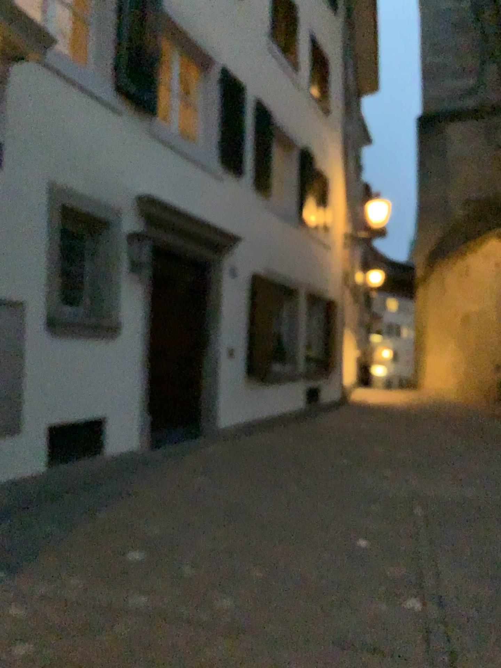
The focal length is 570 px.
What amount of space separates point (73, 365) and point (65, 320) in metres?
0.40

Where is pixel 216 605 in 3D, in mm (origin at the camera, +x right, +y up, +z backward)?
(-169, -1432, -2926)

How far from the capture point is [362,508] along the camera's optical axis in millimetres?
4734

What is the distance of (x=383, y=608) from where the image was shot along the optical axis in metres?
3.00

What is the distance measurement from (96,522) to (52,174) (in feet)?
9.02

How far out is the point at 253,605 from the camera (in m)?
2.95

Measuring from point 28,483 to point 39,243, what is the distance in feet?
6.28

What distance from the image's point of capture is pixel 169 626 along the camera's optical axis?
2.70m

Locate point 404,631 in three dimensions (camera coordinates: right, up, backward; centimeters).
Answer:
(75, -148, -277)

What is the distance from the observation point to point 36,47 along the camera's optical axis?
122 inches

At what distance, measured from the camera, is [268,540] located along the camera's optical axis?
3898 mm

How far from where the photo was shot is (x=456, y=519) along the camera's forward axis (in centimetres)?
451

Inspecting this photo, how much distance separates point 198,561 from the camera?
11.4 ft

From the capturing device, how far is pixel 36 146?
4.50 metres

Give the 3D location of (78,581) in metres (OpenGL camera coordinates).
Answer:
(-0.94, -1.40, -3.12)
